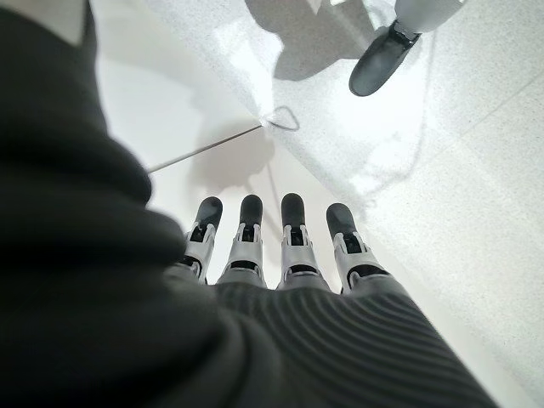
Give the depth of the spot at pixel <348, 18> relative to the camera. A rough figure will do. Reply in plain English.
The depth of the spot at pixel <348, 18> is 45 centimetres.
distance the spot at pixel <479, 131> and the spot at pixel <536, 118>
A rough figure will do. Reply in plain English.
Measured point to point, the spot at pixel <479, 131> and the spot at pixel <536, 118> are 10 centimetres apart.
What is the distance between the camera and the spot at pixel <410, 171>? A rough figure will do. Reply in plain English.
Judging by eye, the spot at pixel <410, 171> is 53 centimetres from the camera.
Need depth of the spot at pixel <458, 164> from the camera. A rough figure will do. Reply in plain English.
From where the picture was taken, the spot at pixel <458, 164> is about 50 centimetres away.
